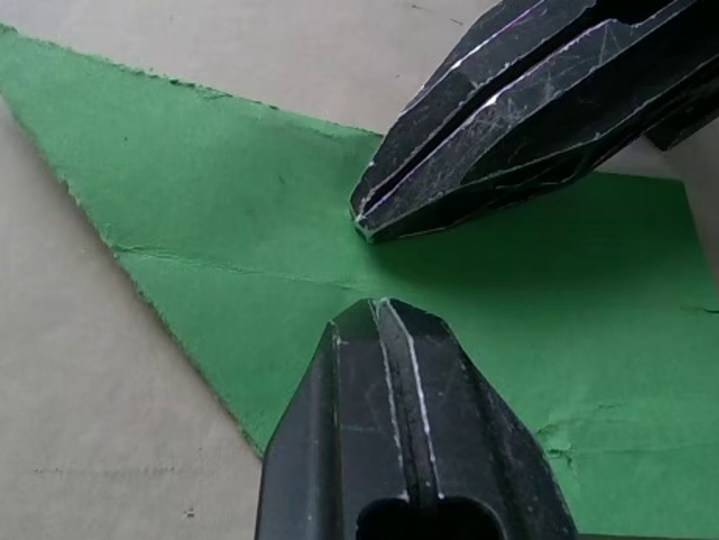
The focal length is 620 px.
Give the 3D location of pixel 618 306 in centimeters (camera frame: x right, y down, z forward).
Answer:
(4.8, 0.7, 11.7)

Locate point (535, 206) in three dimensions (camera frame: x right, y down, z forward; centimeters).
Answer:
(3.5, -1.3, 12.4)

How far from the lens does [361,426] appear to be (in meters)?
0.061

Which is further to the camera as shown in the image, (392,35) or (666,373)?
(392,35)

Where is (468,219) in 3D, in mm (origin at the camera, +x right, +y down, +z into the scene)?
(20, -9, 115)

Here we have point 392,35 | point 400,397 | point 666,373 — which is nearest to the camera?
point 400,397

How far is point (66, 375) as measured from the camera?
0.089 metres

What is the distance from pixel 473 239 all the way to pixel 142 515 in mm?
73

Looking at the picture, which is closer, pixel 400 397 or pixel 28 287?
pixel 400 397

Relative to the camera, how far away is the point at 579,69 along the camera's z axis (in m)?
0.097

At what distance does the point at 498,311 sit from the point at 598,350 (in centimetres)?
1.9

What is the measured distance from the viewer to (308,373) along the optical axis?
0.253 ft

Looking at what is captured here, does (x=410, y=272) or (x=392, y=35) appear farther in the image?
(x=392, y=35)

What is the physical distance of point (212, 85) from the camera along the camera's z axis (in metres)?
0.117

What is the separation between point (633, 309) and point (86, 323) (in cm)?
9.7

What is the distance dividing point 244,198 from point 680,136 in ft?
0.313

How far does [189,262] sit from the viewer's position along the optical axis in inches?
3.88

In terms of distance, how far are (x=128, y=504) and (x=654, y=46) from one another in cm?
10.5

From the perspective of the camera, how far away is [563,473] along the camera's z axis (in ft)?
0.319

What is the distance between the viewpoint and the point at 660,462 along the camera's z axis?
0.333 ft

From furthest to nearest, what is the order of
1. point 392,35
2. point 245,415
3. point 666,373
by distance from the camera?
point 392,35 > point 666,373 > point 245,415

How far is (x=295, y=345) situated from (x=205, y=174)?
3.3 centimetres

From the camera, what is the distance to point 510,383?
103 millimetres
